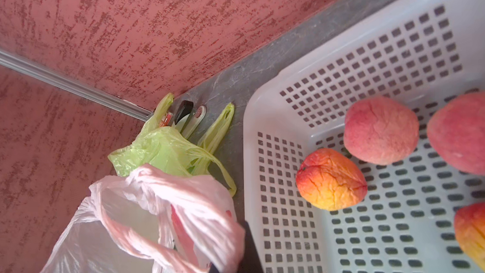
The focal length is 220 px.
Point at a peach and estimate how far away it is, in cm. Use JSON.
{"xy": [332, 185], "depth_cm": 21.9}
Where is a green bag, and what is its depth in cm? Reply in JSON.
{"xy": [160, 147], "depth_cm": 56.2}
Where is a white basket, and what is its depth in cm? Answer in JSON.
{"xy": [457, 40], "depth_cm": 19.6}
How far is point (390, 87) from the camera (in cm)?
24.4
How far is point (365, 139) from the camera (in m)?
0.213
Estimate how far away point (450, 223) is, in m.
0.193
